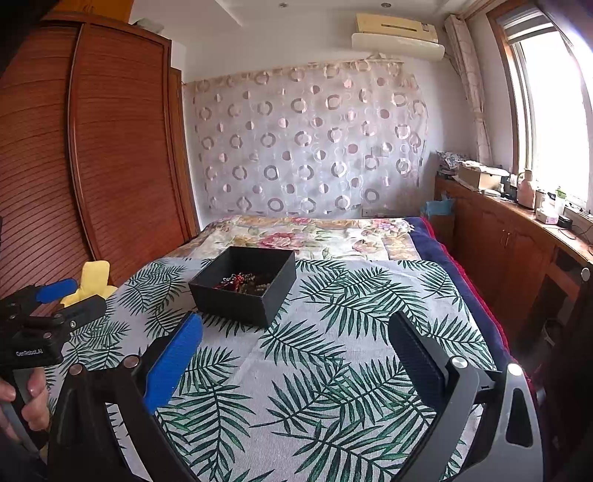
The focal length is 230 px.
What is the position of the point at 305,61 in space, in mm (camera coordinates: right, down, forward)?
(90, -1757, 1592)

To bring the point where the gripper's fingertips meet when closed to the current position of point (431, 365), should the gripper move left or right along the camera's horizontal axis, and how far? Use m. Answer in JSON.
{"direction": "right", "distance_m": 0.047}

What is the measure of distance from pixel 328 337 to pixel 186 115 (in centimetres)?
256.5

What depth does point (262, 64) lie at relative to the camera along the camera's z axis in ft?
5.399

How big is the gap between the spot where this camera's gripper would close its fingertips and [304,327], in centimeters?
18.2

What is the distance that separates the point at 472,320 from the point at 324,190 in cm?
200.3

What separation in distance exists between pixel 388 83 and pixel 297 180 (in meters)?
1.327

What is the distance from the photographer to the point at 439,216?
1564 millimetres

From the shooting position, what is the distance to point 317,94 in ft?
5.661

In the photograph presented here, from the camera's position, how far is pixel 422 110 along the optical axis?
160.0 cm

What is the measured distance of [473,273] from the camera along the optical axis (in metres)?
1.279

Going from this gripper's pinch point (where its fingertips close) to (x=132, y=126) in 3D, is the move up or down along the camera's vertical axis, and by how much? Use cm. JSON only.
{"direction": "up", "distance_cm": 68.7}

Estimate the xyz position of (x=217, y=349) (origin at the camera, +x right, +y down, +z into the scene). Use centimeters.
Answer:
(-10.2, 13.1, 26.8)

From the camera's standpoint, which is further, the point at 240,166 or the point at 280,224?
the point at 240,166

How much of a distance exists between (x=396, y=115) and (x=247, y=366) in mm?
2213

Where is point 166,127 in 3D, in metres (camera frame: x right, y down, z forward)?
(-0.801, -0.758, 1.098)

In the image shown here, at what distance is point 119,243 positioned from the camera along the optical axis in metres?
0.856

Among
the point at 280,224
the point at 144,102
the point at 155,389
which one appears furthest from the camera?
the point at 280,224

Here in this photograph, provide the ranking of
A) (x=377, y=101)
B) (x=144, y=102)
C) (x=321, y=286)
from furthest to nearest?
(x=377, y=101)
(x=144, y=102)
(x=321, y=286)

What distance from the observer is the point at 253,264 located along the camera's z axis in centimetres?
40.8

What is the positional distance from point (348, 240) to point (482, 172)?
1142 mm

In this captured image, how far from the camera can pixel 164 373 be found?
69mm

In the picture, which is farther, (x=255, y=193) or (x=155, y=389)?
(x=255, y=193)

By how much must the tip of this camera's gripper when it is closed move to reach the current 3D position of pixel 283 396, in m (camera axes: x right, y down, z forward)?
(-0.014, 0.117, 0.076)

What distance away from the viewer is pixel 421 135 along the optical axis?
1711mm

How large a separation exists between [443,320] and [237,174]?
2.246 meters

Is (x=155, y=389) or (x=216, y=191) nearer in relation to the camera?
(x=155, y=389)
